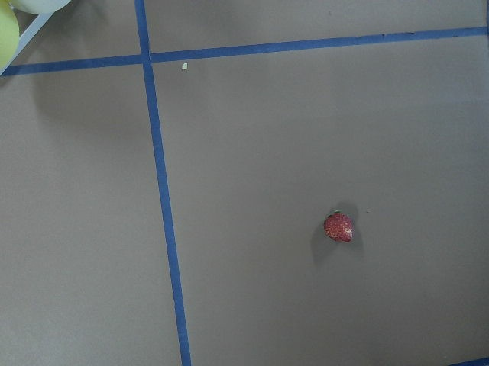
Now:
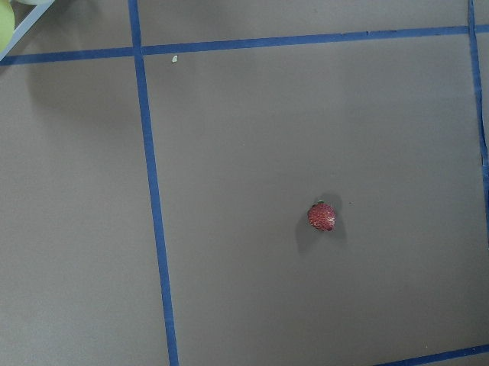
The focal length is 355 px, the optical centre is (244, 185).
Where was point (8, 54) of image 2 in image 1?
[12, 64]
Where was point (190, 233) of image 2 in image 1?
[203, 246]
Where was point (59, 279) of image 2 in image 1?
[70, 295]
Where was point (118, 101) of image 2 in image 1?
[126, 111]
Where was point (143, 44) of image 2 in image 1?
[151, 51]
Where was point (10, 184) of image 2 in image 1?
[17, 198]
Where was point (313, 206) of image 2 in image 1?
[329, 216]
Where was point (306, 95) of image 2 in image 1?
[320, 102]
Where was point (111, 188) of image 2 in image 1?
[121, 201]
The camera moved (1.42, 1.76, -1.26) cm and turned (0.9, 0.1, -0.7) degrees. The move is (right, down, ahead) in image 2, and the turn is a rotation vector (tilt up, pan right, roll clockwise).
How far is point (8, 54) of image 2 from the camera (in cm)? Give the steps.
Same point in image 1: (12, 64)
Lens distortion: small
With the camera's turn undone = (12, 64) rotated by (-0.9, -0.1, 0.7) degrees = (14, 67)
Disparity in y = 67 − 54 = 13 px
Pixels from centre = 67 − 185 = -118 px
Depth = (focal length × move down − pixels from centre × move ahead) / disparity = (355 × 1.76 − (-118) × (-1.26)) / 13 = (624.8 − 148.68) / 13 = 476.12 / 13 = 36.6 cm
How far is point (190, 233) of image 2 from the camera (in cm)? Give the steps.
Same point in image 1: (203, 246)
Lens distortion: small
With the camera's turn undone = (203, 246) rotated by (-0.9, -0.1, 0.7) degrees = (201, 251)
Disparity in y = 251 − 233 = 18 px
Pixels from centre = 251 − 185 = 66 px
Depth = (focal length × move down − pixels from centre × move ahead) / disparity = (355 × 1.76 − 66 × (-1.26)) / 18 = (624.8 − (-83.16)) / 18 = 707.96 / 18 = 39.3 cm
